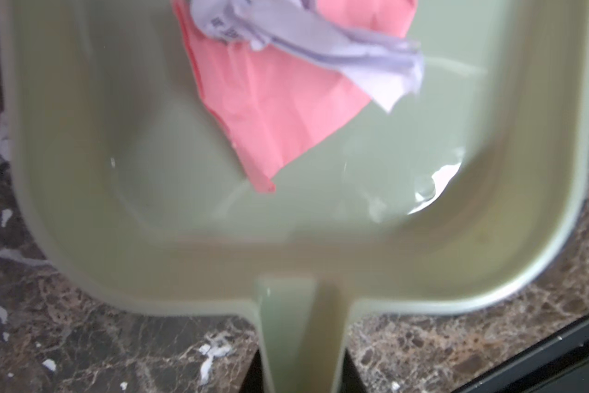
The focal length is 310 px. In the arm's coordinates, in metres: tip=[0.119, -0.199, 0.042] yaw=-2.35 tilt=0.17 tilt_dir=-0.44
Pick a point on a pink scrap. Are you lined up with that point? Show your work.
Pink scrap: at (284, 110)
Going straight down, the gripper lands at: (304, 288)
Error right in the picture ≈ -0.005 m
Error up in the picture ≈ 0.070 m
Picture right, in the arm's axes = (cos(yaw), sin(yaw)) = (cos(-2.35), sin(-2.35)) = (-0.703, -0.711)
Picture up, in the arm's axes = (-sin(yaw), cos(yaw)) = (0.711, -0.703)
Move = error right × picture right + error up × picture up = -0.005 × (-0.703, -0.711) + 0.070 × (0.711, -0.703) = (0.053, -0.046) m
New position = tip + move = (0.119, -0.199) + (0.053, -0.046) = (0.172, -0.245) m
Length of the move = √(0.053² + (-0.046)²) = 0.070 m
Lined up (within 0.02 m)? 0.070 ≥ 0.02, so no
